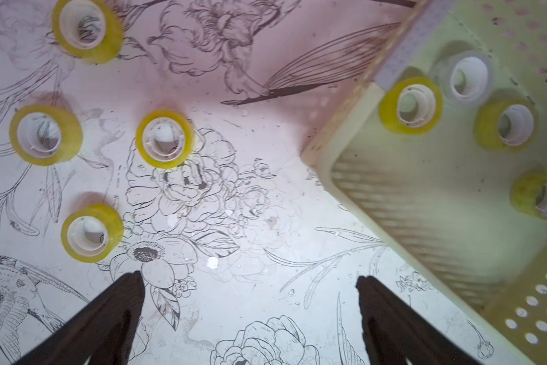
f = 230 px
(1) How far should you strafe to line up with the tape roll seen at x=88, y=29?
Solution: Left: 14.2 cm.
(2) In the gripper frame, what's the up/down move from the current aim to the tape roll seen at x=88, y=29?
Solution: Up: 9.3 cm.
